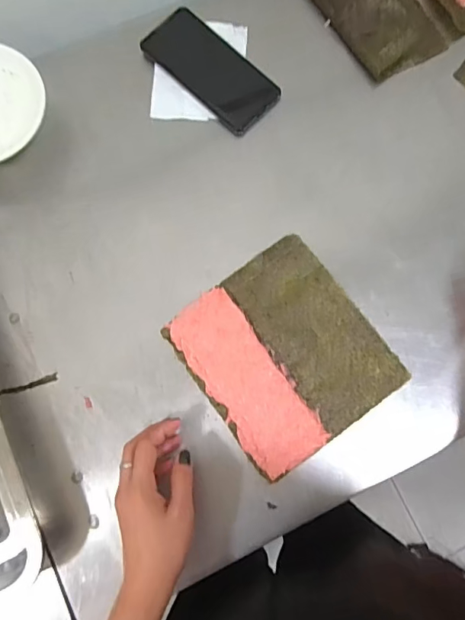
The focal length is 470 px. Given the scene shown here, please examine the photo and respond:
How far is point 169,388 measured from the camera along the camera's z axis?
0.486 m

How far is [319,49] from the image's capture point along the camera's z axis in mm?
564

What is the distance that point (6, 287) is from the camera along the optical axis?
0.507m

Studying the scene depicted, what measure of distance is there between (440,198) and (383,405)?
0.245m

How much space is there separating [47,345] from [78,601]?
0.246 metres

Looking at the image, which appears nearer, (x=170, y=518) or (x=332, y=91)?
(x=170, y=518)

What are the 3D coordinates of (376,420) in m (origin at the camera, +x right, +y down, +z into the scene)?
(0.148, 0.113, 0.474)

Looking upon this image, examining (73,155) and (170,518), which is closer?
(170,518)

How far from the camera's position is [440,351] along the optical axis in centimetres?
49.3

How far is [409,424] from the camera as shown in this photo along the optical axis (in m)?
0.469

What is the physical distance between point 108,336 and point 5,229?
17.3 cm

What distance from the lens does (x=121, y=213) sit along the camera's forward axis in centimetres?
52.7

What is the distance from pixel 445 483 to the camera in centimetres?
121.4

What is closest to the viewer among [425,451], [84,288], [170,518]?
[170,518]

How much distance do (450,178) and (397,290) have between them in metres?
0.150

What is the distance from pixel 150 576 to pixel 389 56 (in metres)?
0.589

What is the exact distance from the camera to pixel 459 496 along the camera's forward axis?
119.5 cm

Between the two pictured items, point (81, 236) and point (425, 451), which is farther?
point (81, 236)

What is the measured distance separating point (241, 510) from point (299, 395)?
126 millimetres

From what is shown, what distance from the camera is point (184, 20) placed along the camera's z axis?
22.13 inches

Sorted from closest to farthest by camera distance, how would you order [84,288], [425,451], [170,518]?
[170,518]
[425,451]
[84,288]

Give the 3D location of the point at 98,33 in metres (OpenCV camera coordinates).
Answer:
(-0.166, -0.344, 0.586)

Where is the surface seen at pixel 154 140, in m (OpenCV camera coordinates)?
(-0.090, -0.196, 0.544)
